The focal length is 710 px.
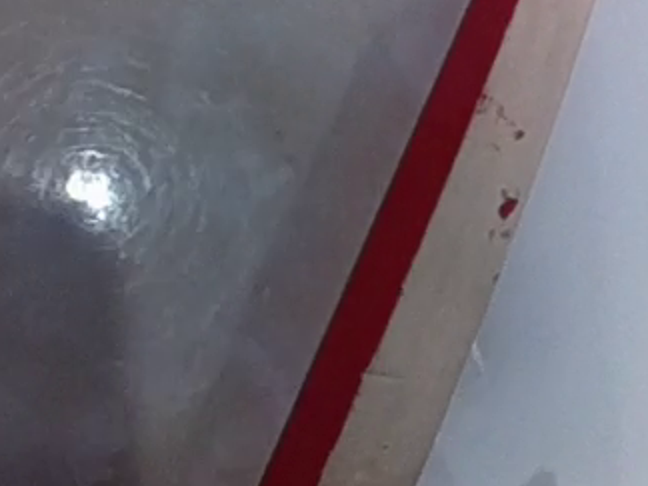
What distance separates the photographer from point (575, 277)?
0.455 feet

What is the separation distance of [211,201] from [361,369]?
1.41 inches

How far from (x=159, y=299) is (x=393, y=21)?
0.214ft

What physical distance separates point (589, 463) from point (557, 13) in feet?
0.308

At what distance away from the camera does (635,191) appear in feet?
0.479

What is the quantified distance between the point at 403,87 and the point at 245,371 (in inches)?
2.27

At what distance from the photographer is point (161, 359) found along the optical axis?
0.109 metres

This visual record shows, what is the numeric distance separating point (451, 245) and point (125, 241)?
52mm

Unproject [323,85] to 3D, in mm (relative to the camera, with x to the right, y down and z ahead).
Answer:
(0, -27, 120)

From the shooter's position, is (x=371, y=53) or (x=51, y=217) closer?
(x=51, y=217)

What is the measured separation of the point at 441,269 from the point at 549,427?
0.048 metres

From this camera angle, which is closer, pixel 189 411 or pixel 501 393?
pixel 189 411

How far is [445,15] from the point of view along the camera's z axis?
0.130 m

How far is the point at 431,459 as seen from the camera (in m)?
0.125

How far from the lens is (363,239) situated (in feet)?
0.401

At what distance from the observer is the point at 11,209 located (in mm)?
101

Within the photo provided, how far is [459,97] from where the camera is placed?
4.82 inches

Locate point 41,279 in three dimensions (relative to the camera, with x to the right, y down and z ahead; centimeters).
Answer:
(-4.3, 0.6, 10.2)

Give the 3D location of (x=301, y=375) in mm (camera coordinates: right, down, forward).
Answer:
(-4, 22, 117)

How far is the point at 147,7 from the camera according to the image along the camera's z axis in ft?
0.358
